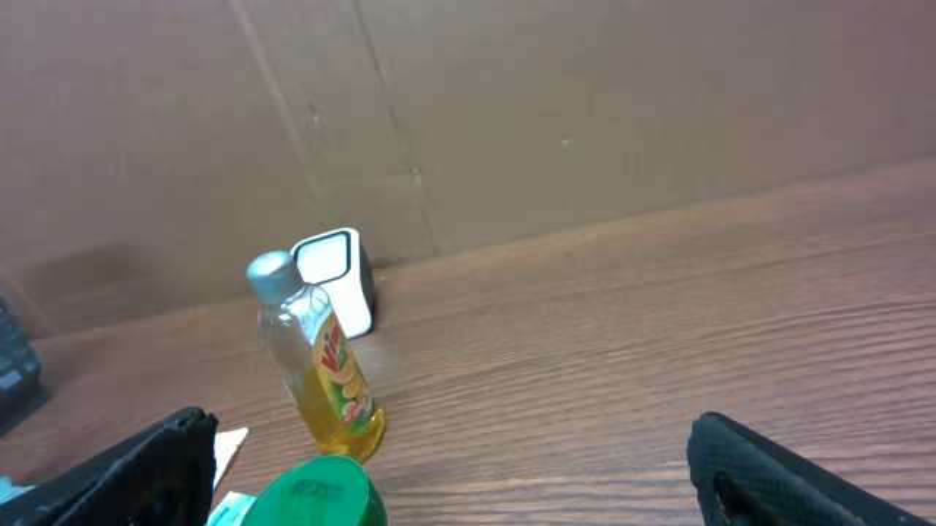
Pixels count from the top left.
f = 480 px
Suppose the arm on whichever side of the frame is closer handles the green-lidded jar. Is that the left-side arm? yes
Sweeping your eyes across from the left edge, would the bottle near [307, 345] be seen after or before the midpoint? before
